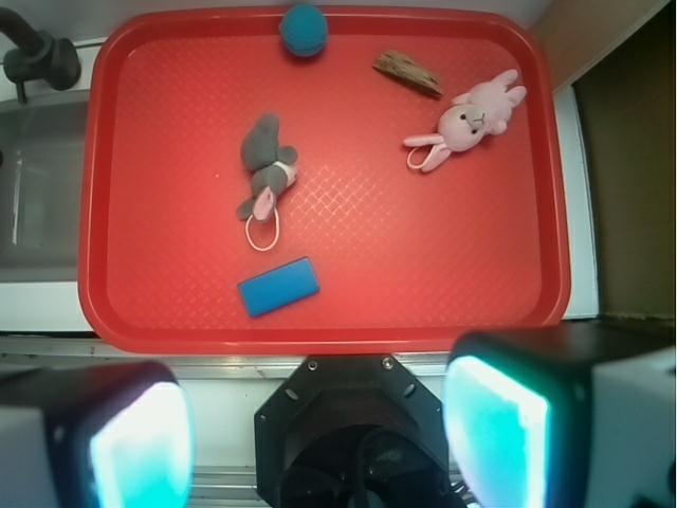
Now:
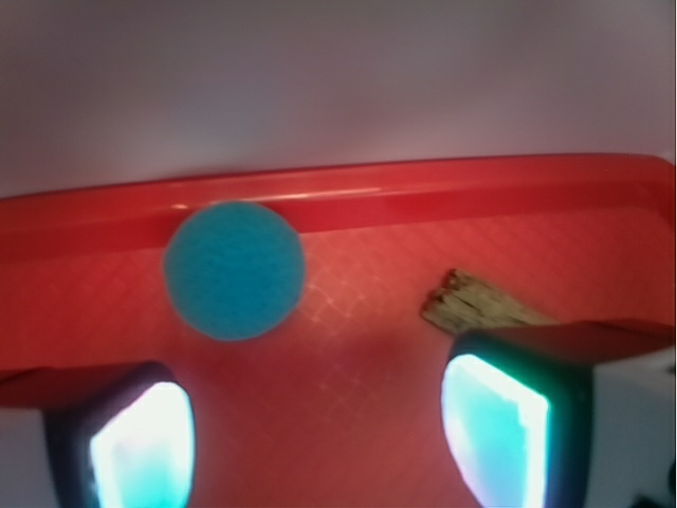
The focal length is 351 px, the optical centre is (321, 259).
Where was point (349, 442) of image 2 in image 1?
[338, 109]
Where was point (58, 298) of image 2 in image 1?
[231, 50]
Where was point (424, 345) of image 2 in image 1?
[372, 78]
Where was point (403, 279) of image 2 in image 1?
[366, 54]
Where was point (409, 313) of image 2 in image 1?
[367, 66]
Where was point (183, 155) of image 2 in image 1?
out of view
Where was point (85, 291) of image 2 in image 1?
[242, 48]
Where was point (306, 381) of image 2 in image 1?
[323, 85]
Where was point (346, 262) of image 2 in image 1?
[343, 46]
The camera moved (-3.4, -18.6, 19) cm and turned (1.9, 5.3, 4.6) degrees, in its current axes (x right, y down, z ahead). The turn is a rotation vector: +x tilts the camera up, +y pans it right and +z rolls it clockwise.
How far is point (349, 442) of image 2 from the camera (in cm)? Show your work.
Same point in image 1: (338, 109)
Lens distortion: small
With the camera's turn undone = (338, 109) rotated by (-1.9, -5.3, -4.6) degrees = (294, 123)
Parallax in y = 123 - 442 = -319 px
Pixels from centre = 123 - 259 = -136 px
Depth = (focal length * move down - pixels from centre * move ahead) / parallax = (351 * (-18.6) - (-136) * 19) / (-319) = (-6528.6 - (-2584)) / (-319) = -3944.6 / (-319) = 12.4 cm
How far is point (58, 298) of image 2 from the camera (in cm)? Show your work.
Same point in image 1: (231, 50)
Lens distortion: too large to triangulate
Depth by eye ~ 11.6 cm
